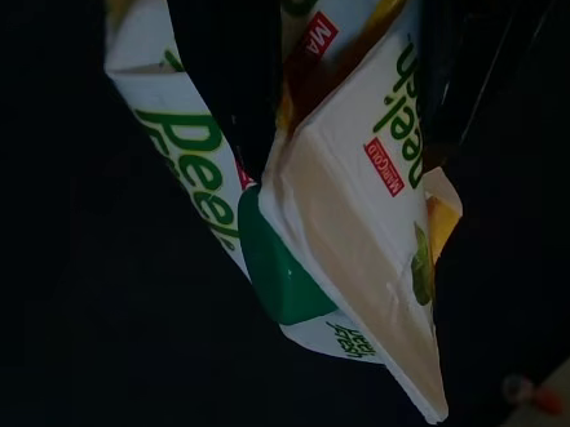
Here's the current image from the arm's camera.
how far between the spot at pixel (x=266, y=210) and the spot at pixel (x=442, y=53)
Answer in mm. ~37 mm
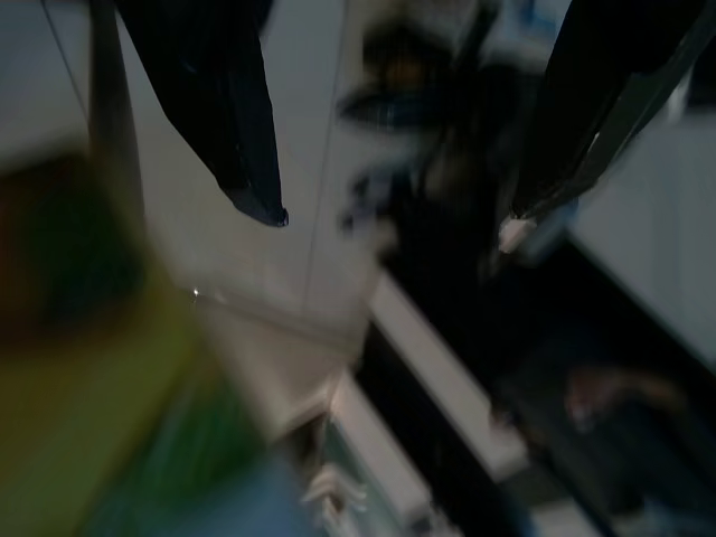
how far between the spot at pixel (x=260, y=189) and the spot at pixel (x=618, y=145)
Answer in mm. ~67 mm
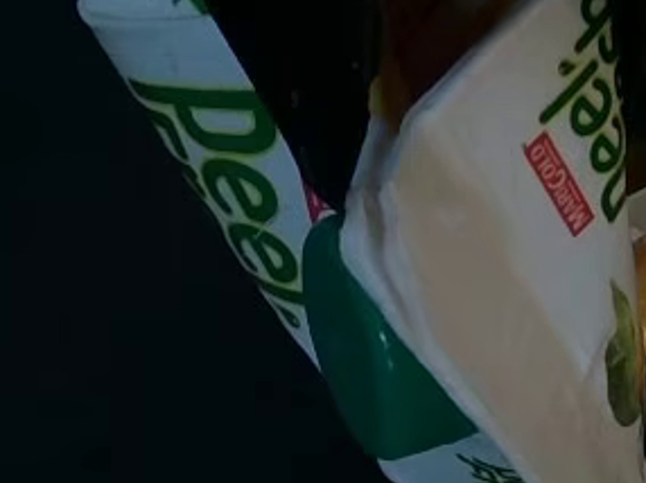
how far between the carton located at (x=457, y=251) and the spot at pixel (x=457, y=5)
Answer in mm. ~30 mm
